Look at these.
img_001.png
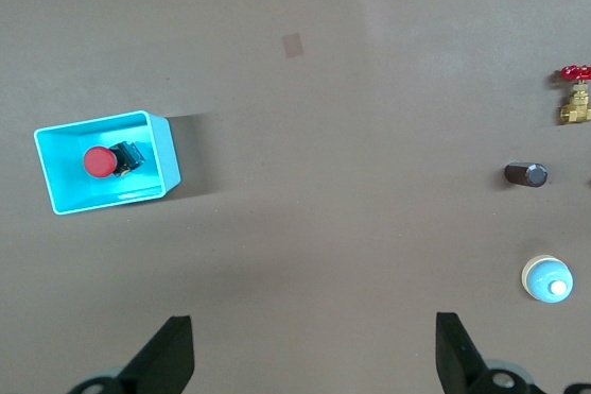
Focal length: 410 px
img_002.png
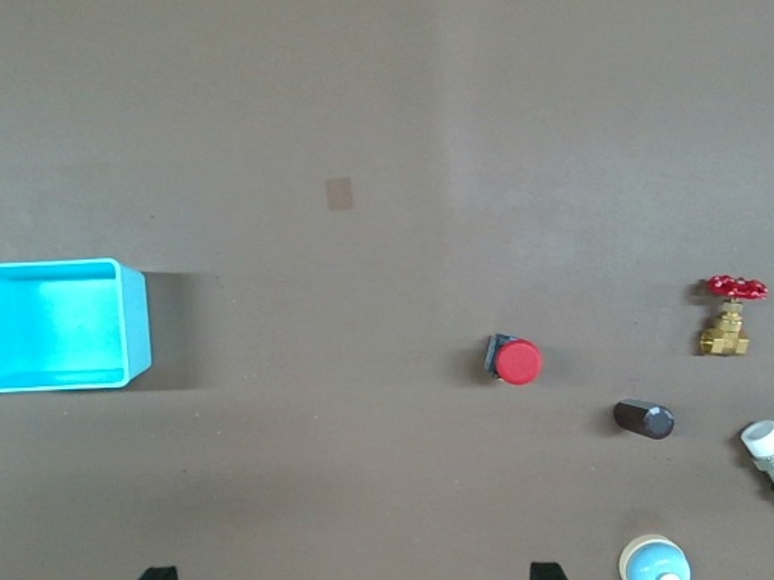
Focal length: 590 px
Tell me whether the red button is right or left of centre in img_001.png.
left
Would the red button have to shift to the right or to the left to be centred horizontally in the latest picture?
left
